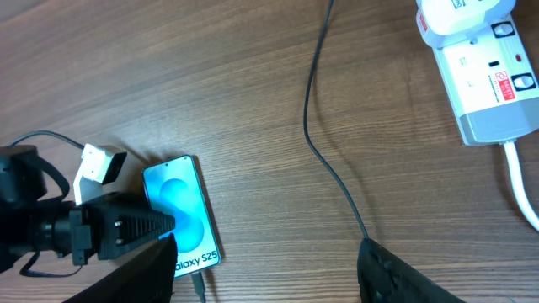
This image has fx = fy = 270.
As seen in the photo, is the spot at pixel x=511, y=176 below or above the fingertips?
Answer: In the photo, the spot at pixel x=511, y=176 is above the fingertips.
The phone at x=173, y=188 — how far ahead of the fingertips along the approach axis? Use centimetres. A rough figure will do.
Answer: It's 23 centimetres.
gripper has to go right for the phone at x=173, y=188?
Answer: No.
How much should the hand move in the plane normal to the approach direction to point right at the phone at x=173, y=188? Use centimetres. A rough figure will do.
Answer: It's 12 centimetres left and 12 centimetres down.
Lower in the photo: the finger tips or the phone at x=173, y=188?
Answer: The finger tips are lower in the photo.
